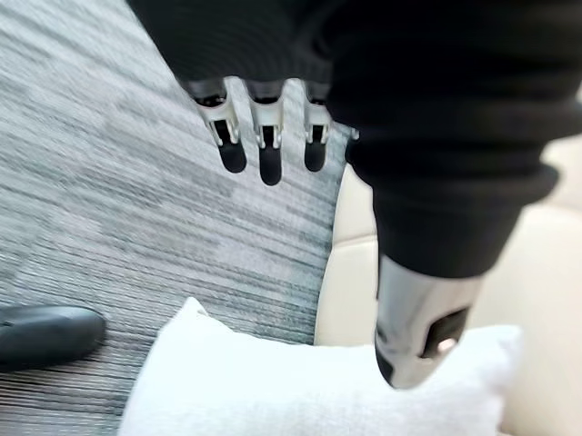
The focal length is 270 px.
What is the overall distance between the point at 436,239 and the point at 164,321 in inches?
15.02

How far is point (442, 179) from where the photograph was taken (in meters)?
0.06

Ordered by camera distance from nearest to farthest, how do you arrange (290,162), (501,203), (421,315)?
(501,203) < (421,315) < (290,162)

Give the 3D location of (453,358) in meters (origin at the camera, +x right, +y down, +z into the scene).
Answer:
(0.094, 0.081, 0.168)

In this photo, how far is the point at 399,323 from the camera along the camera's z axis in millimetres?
84

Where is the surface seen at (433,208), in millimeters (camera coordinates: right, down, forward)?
(29, -4, 59)

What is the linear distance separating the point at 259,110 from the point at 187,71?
0.06 m

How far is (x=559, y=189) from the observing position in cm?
24.4

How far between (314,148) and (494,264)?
5.10 inches

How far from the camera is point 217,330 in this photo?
0.33 meters

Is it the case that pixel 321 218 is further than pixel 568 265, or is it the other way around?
pixel 321 218

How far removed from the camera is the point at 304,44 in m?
0.06

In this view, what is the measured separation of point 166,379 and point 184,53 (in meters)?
0.31

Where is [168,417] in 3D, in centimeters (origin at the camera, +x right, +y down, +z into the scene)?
(-11.7, 17.2, 24.6)

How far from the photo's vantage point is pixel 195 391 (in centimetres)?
24.5

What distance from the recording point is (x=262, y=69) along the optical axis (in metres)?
0.07

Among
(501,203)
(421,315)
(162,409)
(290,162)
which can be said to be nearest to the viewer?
(501,203)

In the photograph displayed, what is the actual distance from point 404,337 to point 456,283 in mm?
27

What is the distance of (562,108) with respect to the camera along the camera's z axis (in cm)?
4.9

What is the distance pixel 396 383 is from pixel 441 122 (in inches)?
3.74

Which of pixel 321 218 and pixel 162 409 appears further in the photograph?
pixel 321 218

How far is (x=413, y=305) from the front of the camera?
7.7cm
